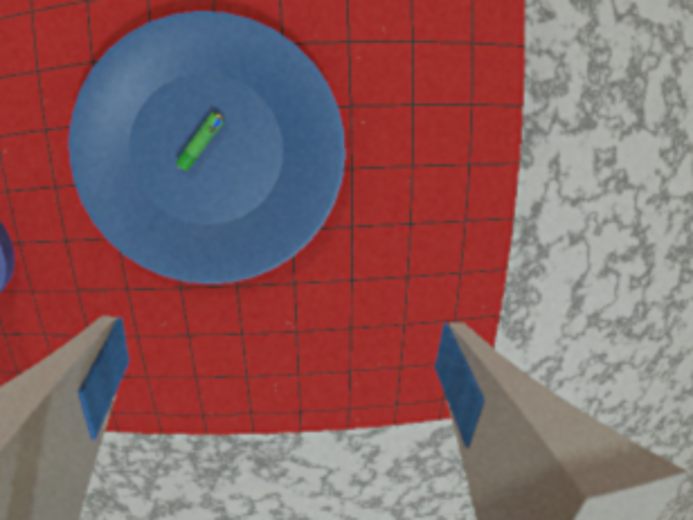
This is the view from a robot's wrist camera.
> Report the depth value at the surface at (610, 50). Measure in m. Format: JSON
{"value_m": 1.020}
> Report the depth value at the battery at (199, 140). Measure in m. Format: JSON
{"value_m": 0.315}
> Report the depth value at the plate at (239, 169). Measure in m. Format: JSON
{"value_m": 0.338}
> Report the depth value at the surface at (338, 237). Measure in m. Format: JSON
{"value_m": 0.374}
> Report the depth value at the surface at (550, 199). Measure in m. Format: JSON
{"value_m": 1.161}
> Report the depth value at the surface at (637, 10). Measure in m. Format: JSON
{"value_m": 0.983}
